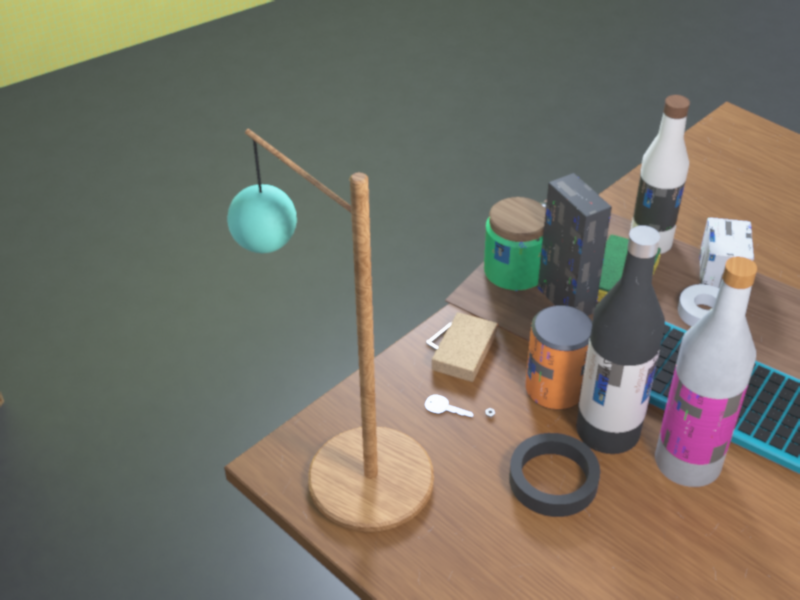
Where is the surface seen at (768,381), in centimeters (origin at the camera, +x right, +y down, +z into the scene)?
(44.8, 9.9, 134.7)

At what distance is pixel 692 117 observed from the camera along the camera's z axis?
10.227 ft

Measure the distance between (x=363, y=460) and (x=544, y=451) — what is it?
0.215 meters

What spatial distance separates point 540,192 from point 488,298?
1.441 metres

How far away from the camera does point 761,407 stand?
131.7 centimetres

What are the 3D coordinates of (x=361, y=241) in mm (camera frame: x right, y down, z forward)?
(-35, -53, 1010)

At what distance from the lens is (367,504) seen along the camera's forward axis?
1226 mm

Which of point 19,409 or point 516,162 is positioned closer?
point 19,409

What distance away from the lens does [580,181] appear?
137.4 centimetres

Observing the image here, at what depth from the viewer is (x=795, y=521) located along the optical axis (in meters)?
1.222

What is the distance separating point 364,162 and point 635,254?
6.291 feet

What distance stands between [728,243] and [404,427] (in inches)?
19.75

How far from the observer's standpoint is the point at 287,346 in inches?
97.53

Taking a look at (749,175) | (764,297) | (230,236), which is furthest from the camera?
(230,236)

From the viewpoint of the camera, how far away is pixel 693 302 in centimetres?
144.6

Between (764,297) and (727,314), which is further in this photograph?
(764,297)

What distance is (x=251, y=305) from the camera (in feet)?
8.447
